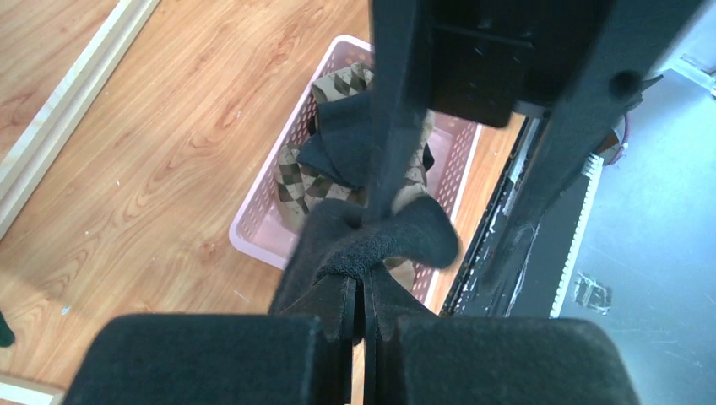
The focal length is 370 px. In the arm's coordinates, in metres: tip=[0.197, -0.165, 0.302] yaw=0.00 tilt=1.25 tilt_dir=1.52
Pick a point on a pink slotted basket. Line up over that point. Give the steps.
Pink slotted basket: pixel (456, 148)
Where the gripper would land: (362, 251)
Error right in the image ≈ 0.161 m
Error up in the image ≈ 0.216 m
Image right, in the arm's axes = (cos(yaw), sin(yaw)) = (cos(0.00), sin(0.00)) = (1.000, 0.000)
Image up, in the arm's axes = (-sin(yaw), cos(yaw)) = (0.000, 1.000)
Move = error right × image right + error up × image up = 0.161 × (1.000, 0.000) + 0.216 × (0.000, 1.000) = (0.161, 0.216) m
New position = tip + move = (0.197, -0.165) + (0.161, 0.216) = (0.358, 0.051) m
Length of the move = √(0.161² + 0.216²) = 0.269 m
Lined up to begin with (within 0.02 m)? 0.269 ≥ 0.02, so no
